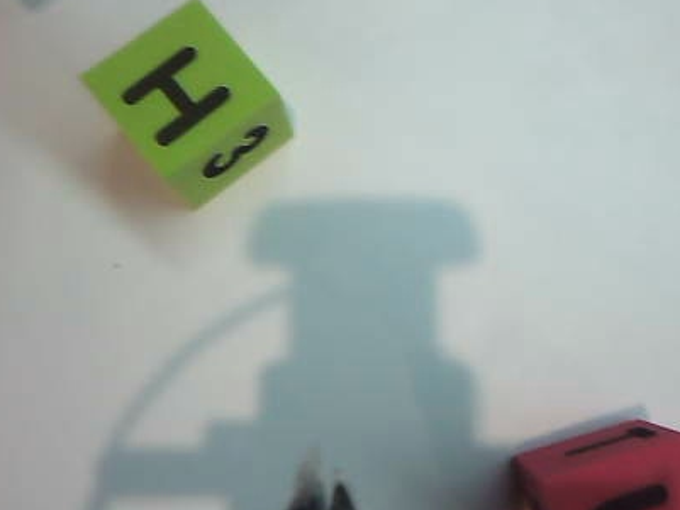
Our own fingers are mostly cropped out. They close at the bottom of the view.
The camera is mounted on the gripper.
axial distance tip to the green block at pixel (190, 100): 19 centimetres.
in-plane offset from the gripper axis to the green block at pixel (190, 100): 7 centimetres to the left, 3 centimetres down.
